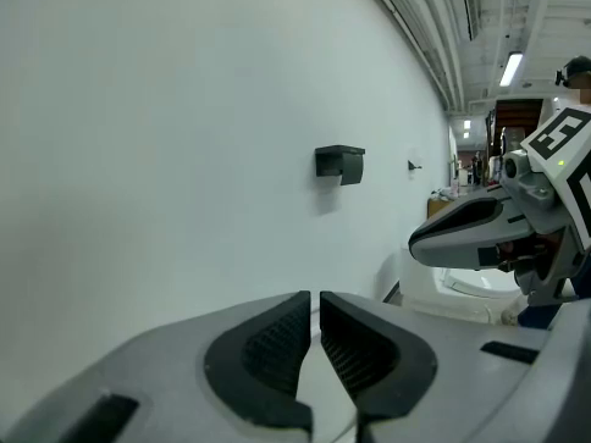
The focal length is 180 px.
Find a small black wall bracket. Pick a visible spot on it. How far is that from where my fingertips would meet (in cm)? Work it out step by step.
Where the fingertips would meet: pixel (322, 287), depth ≈ 11.0 cm
Small black wall bracket: pixel (342, 162), depth ≈ 57.3 cm
Forward = object depth - fingertip depth = 57.3 - 11.0 = 46.3 cm
Right of the fingertips ≈ 9.6 cm
Down from the fingertips ≈ -17.8 cm
Distance = sqrt(forward^2 + right^2 + down^2) = sqrt(46.3^2 + 9.6^2 + (-17.8)^2) = 50.5 cm
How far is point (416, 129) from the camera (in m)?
1.565
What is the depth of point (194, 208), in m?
0.374
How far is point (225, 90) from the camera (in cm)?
39.3
